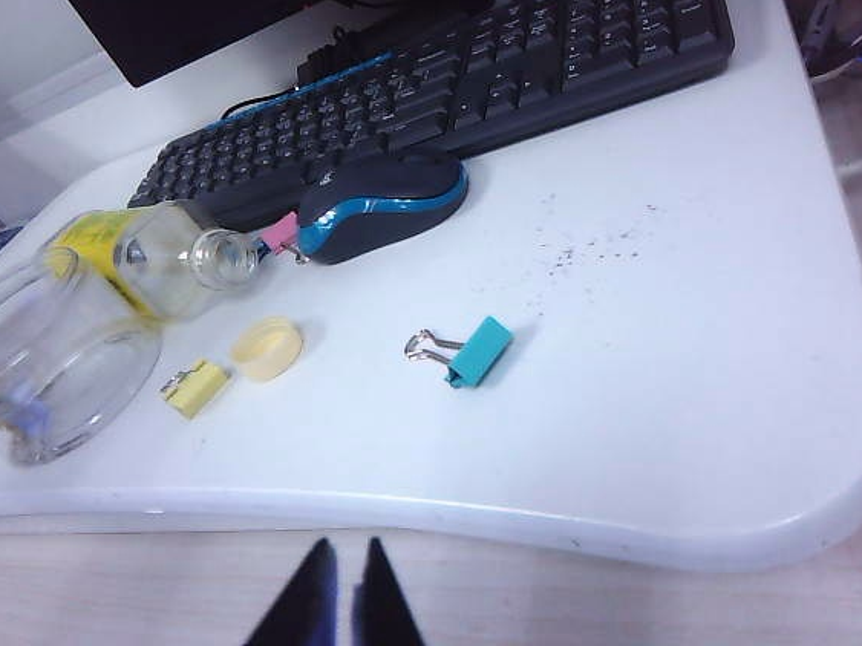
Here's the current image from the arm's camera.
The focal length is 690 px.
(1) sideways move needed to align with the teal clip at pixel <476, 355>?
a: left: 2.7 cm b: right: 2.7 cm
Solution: b: right: 2.7 cm
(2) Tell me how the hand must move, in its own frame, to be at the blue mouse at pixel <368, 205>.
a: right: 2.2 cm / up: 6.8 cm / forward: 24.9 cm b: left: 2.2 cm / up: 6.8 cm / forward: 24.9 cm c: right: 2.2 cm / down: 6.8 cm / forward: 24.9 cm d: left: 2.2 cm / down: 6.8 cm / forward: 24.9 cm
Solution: d: left: 2.2 cm / down: 6.8 cm / forward: 24.9 cm
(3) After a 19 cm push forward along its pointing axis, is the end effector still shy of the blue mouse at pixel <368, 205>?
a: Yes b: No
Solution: a: Yes
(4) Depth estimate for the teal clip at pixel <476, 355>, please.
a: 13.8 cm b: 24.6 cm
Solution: b: 24.6 cm
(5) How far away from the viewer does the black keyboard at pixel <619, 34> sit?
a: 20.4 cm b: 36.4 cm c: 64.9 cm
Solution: b: 36.4 cm
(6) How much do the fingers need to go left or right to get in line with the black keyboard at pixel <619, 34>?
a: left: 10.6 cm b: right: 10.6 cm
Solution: b: right: 10.6 cm
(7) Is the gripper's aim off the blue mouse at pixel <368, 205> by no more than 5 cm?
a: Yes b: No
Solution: b: No
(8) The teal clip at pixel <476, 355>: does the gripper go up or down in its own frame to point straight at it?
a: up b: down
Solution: b: down
